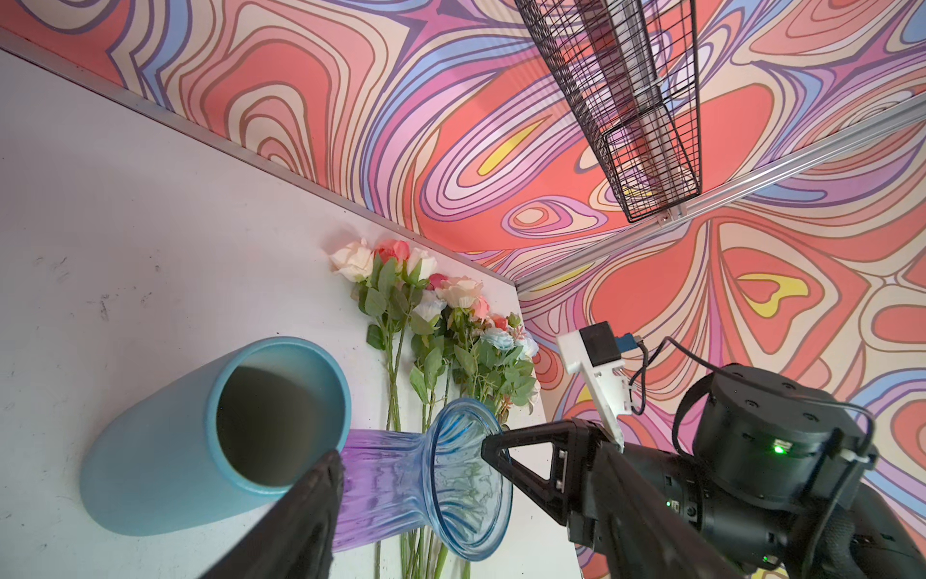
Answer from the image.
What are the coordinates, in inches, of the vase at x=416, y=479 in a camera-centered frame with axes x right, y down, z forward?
[-1.4, 5.1, 9.1]
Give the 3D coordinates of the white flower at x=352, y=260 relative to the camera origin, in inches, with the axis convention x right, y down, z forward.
[-6.3, -1.2, 17.8]
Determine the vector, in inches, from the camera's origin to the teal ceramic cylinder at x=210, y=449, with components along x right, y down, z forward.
[-4.2, 2.5, 5.2]
